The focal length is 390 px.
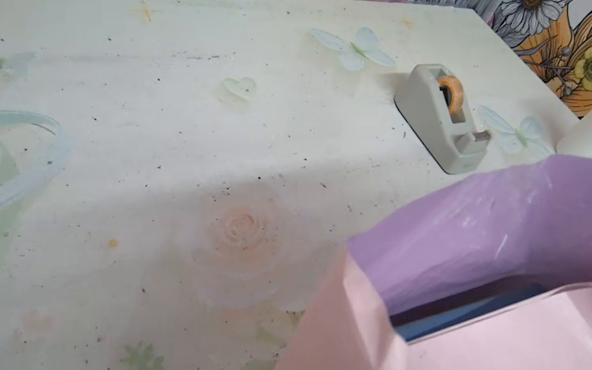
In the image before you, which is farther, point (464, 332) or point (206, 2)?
point (206, 2)

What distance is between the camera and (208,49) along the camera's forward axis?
0.429m

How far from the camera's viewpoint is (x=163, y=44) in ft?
1.359

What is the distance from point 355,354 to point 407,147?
37.0cm

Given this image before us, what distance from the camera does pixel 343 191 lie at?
0.357 meters

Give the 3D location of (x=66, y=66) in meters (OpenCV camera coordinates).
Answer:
(-0.198, -0.095, 0.360)

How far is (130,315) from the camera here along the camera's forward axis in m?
0.249

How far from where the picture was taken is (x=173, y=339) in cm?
24.6

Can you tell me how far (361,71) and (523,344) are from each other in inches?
15.52

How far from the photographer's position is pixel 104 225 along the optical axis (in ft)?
0.920

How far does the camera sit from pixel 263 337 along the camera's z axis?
0.260 meters

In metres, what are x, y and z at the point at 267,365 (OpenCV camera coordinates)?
(-0.017, 0.108, 0.249)

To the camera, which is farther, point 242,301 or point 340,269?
point 242,301

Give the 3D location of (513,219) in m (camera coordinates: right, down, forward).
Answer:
(0.079, 0.012, 0.135)

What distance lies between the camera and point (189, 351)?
244mm

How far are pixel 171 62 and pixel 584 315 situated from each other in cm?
38.2

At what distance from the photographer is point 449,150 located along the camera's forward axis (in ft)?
1.315

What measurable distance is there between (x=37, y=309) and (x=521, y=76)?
2.215ft

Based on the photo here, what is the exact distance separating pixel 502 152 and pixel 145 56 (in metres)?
0.414

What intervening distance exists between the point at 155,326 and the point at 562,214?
0.228 metres

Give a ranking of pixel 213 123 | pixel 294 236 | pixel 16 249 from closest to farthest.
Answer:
pixel 16 249 < pixel 294 236 < pixel 213 123

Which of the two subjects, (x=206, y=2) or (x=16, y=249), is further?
(x=206, y=2)

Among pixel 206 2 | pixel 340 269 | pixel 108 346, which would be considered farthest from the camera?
pixel 206 2
